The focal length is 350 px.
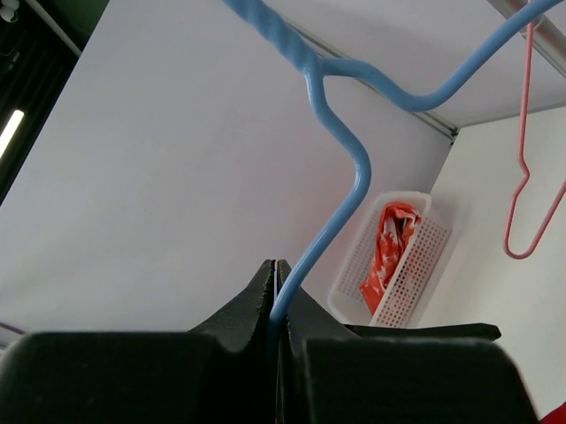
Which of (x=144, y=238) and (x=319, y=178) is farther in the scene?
(x=319, y=178)

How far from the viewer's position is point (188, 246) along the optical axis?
877 millimetres

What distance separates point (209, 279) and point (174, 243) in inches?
5.06

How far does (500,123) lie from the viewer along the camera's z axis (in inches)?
31.46

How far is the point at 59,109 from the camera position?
784 mm

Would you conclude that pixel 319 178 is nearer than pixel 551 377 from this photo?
No

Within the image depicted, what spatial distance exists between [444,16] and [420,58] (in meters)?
0.147

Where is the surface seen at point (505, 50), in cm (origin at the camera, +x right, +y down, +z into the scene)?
(40.6, -30.0, 62.4)

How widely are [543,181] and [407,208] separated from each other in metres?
0.241

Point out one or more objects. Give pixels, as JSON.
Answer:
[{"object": "blue hanger", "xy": [348, 208]}]

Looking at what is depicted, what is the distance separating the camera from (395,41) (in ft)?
2.440

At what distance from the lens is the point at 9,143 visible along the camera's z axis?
249.5 cm

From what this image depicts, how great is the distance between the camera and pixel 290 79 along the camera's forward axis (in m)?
0.893

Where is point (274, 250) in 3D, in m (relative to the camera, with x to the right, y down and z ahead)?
(-0.022, 0.095, 0.927)

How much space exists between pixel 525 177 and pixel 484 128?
0.248 m

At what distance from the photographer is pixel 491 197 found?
0.721 m

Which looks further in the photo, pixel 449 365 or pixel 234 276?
pixel 234 276

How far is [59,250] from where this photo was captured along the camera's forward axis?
813mm
